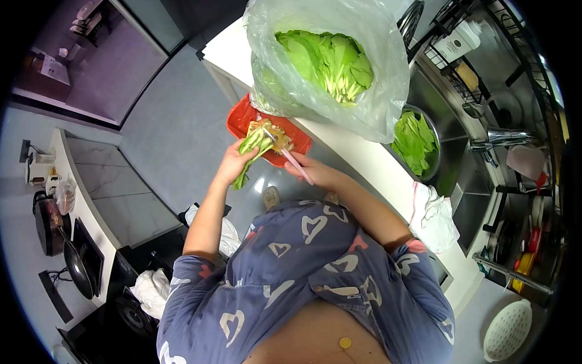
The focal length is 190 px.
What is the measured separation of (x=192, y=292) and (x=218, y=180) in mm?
263

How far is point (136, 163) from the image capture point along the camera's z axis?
128.4 cm

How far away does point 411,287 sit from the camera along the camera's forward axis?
19.3cm

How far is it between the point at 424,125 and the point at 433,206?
0.40 metres

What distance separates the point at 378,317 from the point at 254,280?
0.17 meters

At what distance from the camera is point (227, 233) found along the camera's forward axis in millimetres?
1309

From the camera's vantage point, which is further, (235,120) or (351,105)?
(235,120)

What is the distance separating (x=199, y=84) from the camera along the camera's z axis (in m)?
1.11

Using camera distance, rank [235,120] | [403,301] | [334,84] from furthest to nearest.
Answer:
1. [235,120]
2. [334,84]
3. [403,301]

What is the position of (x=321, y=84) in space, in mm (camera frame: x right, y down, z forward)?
(68, -216, 379)

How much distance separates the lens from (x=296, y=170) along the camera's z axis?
409mm

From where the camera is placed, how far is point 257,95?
0.43 m

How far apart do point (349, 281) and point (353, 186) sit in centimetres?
21.6

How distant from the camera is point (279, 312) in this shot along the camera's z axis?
178 mm

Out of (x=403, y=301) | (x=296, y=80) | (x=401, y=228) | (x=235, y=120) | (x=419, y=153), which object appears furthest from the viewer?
(x=419, y=153)

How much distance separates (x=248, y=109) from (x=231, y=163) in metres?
0.27

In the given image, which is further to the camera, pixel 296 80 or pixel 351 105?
pixel 351 105

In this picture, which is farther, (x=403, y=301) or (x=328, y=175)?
(x=328, y=175)

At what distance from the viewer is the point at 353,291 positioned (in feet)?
0.60

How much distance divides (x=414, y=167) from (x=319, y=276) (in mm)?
692

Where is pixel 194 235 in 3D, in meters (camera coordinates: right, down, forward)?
(-0.211, 0.114, 0.361)

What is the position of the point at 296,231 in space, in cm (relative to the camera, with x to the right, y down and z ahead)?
(1.2, 9.5, 35.7)

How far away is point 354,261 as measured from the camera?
0.25 metres
